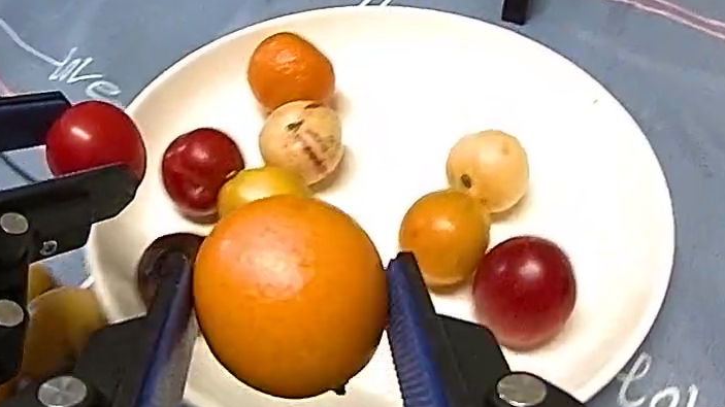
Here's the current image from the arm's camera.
If the column index for the smooth orange fruit seen at <289, 277> were accidentally copied from the tomato seen at <94, 133>, would it be too small or too large, with columns numbered left to right? too small
If image x increased to the left instead, would the x of the smooth orange fruit seen at <289, 277> minus the x of the tomato seen at <94, 133> be positive or negative? negative
If the smooth orange fruit seen at <289, 277> and the tomato seen at <94, 133> were lined up directly in front of the lens without changing how far each is from it, which would stay fully visible, the smooth orange fruit seen at <289, 277> or the tomato seen at <94, 133>? the smooth orange fruit
